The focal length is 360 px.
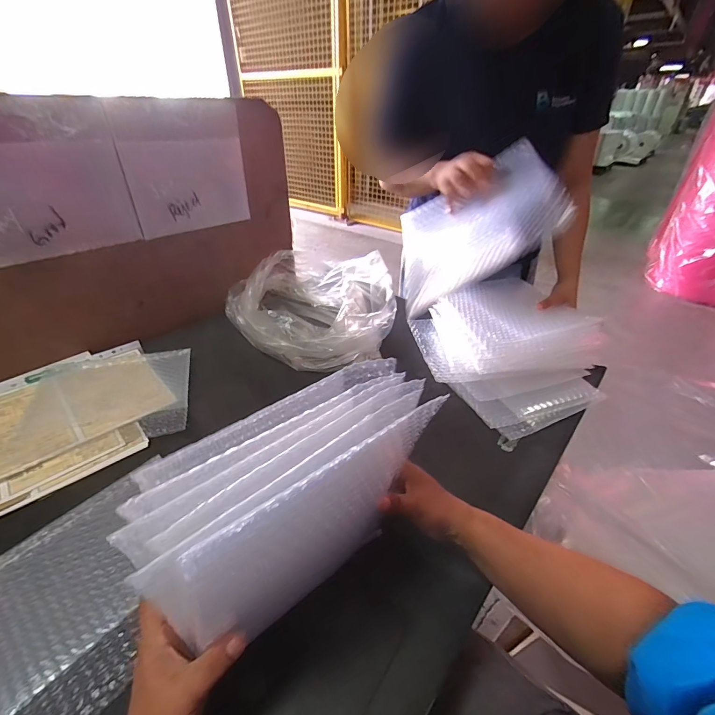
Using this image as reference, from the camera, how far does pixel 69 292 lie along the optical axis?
26.72 inches

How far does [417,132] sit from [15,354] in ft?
3.021

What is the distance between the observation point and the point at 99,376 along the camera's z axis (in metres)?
0.686

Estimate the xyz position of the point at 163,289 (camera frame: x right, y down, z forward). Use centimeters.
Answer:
(-43.9, -15.3, 81.8)

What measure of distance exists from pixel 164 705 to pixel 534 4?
89.3 cm

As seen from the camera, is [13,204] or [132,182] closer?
[13,204]

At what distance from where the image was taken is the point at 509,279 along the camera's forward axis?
868mm

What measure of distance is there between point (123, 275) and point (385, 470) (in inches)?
28.45

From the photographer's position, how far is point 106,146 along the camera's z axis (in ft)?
2.052

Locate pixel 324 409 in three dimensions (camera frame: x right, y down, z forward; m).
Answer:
(-0.027, 0.042, 0.291)

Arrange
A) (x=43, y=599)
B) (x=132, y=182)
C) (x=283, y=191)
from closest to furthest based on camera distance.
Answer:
1. (x=43, y=599)
2. (x=132, y=182)
3. (x=283, y=191)

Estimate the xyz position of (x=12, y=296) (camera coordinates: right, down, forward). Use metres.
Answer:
(-0.606, -0.108, 0.634)

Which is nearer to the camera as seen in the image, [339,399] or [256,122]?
[339,399]

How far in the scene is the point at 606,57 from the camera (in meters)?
0.602

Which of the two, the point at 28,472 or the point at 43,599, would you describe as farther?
the point at 28,472

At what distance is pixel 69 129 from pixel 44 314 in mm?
323

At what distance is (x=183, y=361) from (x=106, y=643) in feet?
1.540

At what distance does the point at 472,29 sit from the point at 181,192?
607 millimetres

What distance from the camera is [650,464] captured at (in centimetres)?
80.0

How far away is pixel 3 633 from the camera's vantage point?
0.366 meters

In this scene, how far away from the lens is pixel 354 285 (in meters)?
0.871

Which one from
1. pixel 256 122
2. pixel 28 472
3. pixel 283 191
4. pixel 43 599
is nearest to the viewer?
pixel 43 599

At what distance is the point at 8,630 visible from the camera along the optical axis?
36.7cm
